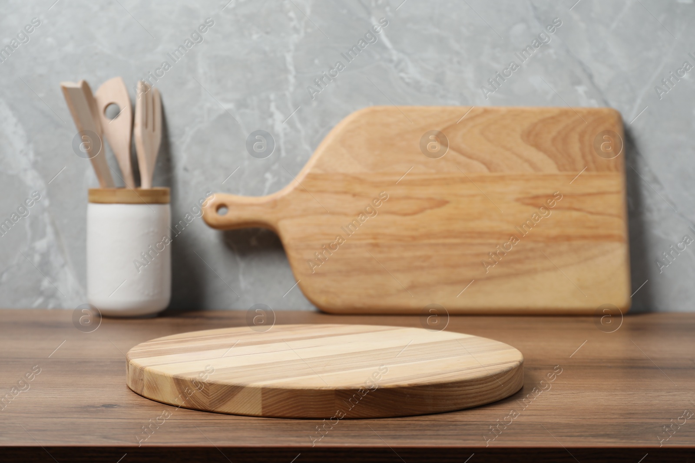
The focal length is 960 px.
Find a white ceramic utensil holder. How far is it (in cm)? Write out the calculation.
Position in the image: (128, 251)
Edges: (127, 188), (128, 316)
Size in the image = sqrt((128 - 127)^2 + (316 - 188)^2) = 128 px
Physical size: about 13.9 cm
Distance = focal length * physical size / size in the image = 960 * 13.9 / 128 = 104.2 cm
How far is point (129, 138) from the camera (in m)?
1.080
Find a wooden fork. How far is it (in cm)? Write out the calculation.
Position in the image: (147, 130)
Edges: (147, 187), (148, 84)
Size in the image = sqrt((148 - 147)^2 + (187 - 84)^2) = 103 px
Physical size: about 11.5 cm
Distance = focal length * physical size / size in the image = 960 * 11.5 / 103 = 107.2 cm
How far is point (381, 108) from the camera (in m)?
1.092
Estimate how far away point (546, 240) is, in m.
1.082
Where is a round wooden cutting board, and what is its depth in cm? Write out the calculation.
Position in the image: (324, 371)
Edges: (129, 371), (521, 371)
Size in the image = 521 - 129 = 392 px
Physical size: about 30.5 cm
Distance = focal length * physical size / size in the image = 960 * 30.5 / 392 = 74.7 cm
